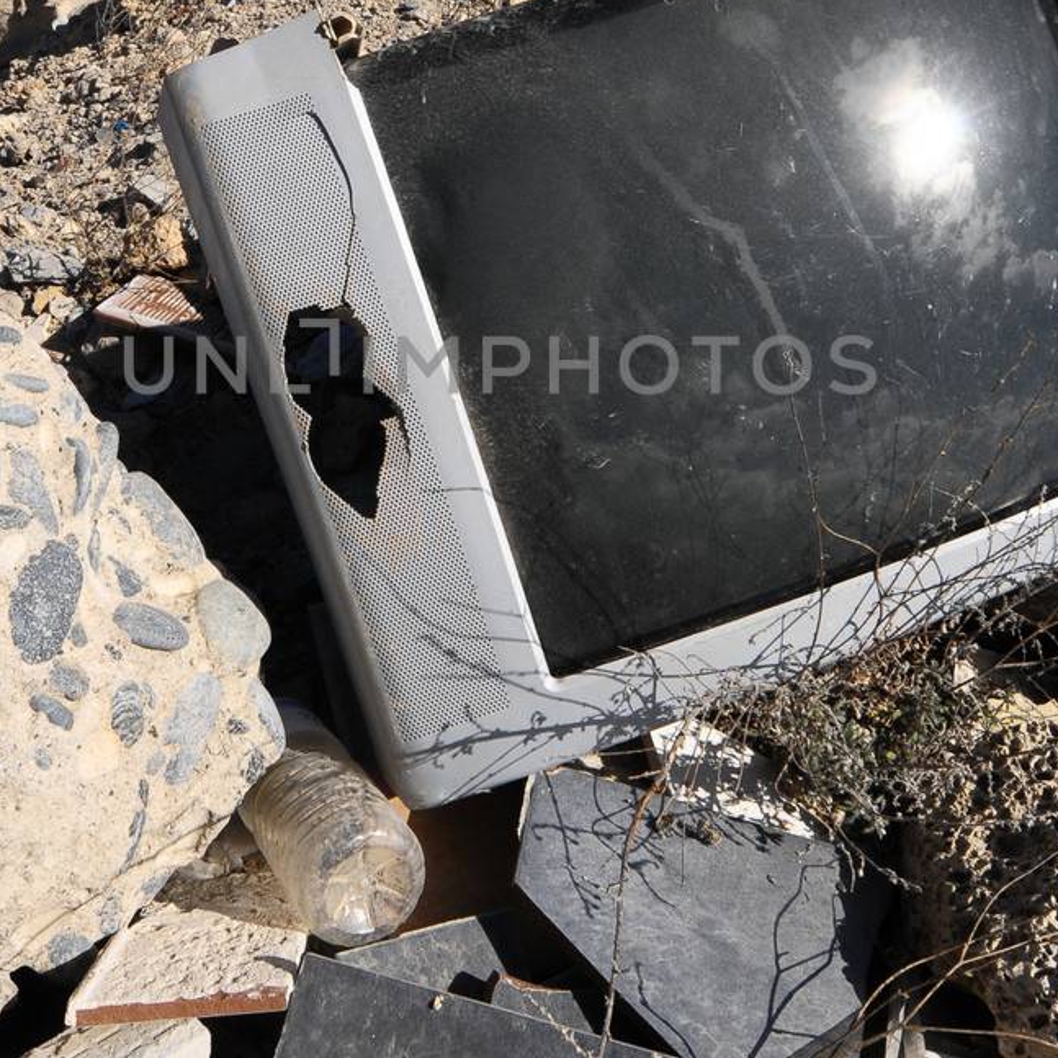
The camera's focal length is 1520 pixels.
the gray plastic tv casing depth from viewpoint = 862mm
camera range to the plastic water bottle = 900mm
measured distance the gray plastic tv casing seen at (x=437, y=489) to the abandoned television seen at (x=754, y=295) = 223mm
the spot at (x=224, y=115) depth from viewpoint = 837mm
